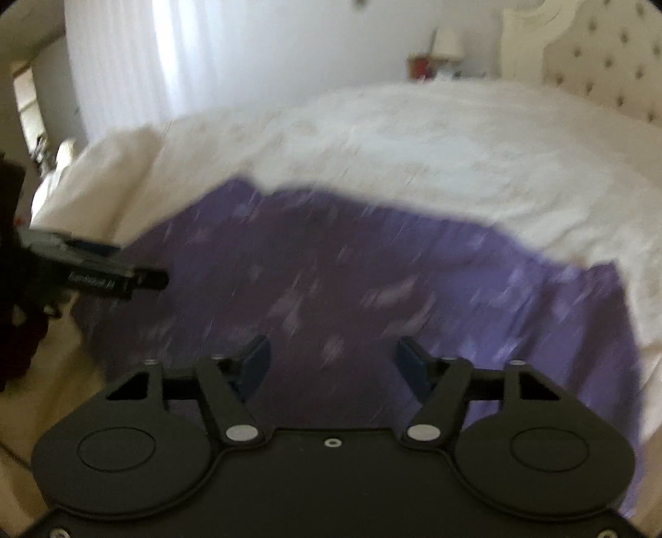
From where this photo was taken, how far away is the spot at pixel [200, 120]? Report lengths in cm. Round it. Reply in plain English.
Measured from the camera, the spot at pixel [200, 120] is 70 cm away.
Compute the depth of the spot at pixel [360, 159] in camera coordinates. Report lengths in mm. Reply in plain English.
The spot at pixel [360, 159] appears at a camera distance of 478 mm.
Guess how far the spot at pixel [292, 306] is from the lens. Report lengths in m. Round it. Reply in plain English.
The estimated depth of the spot at pixel [292, 306] from the camera is 0.23 m.
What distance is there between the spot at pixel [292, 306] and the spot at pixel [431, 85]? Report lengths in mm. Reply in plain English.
The straight-line distance between the spot at pixel [292, 306] and the spot at pixel [431, 85] is 1055 mm.
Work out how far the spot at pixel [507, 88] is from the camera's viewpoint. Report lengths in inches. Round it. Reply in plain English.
The z-distance from the camera to the spot at pixel [507, 88] is 34 in.
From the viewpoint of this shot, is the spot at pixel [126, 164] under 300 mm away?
no
